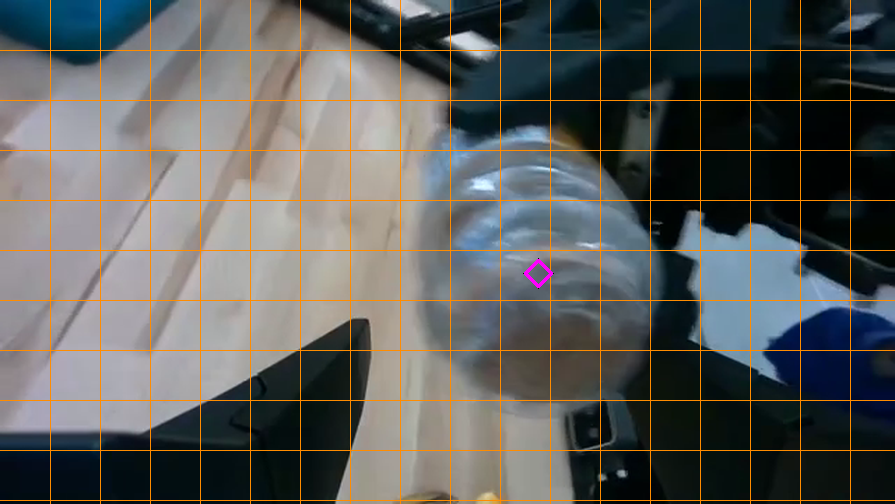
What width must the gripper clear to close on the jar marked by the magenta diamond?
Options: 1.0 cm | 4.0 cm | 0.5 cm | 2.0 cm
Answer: 4.0 cm
